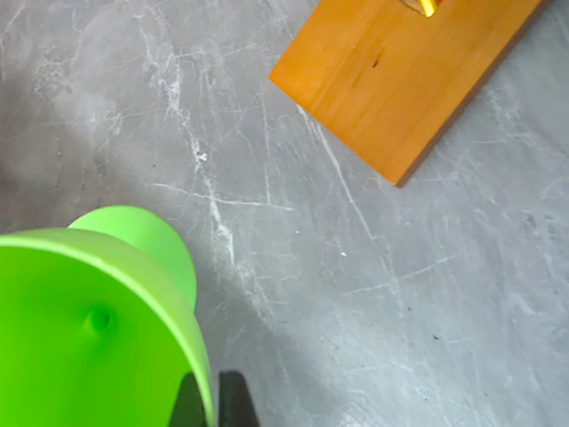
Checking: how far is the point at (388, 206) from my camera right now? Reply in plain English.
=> 34.5 cm.
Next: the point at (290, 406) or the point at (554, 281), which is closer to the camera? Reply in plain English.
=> Closer: the point at (554, 281)
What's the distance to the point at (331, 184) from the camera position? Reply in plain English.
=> The camera is 36.1 cm from the point at (331, 184).
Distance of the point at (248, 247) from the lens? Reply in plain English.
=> Estimated at 38.6 cm.
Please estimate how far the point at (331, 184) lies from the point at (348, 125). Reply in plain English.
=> Close to 4.5 cm.
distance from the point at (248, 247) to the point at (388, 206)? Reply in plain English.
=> Best guess: 10.8 cm.
